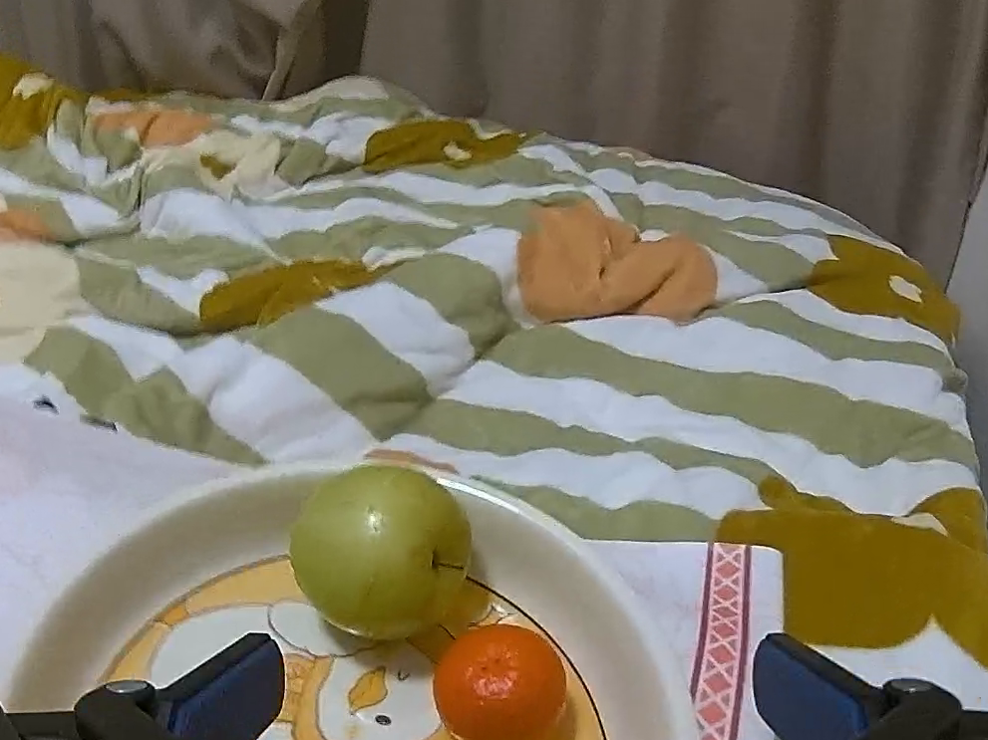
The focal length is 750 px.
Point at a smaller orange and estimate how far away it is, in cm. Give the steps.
Position in the image: (499, 686)
Endpoints: (435, 702), (566, 676)
Size in pixels = sqrt((566 - 435)**2 + (702 - 676)**2) = 134 px
Physical size ~ 3.8 cm
Distance = focal length * physical size / size in pixels = 750 * 3.8 / 134 = 21.3 cm
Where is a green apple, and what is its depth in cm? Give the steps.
Position in the image: (378, 538)
Endpoints: (304, 508), (457, 592)
Size in pixels = sqrt((457 - 304)**2 + (592 - 508)**2) = 175 px
Physical size ~ 5.4 cm
Distance = focal length * physical size / size in pixels = 750 * 5.4 / 175 = 23.1 cm
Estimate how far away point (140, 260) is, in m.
0.755
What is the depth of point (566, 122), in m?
1.233
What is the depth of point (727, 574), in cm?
28.2
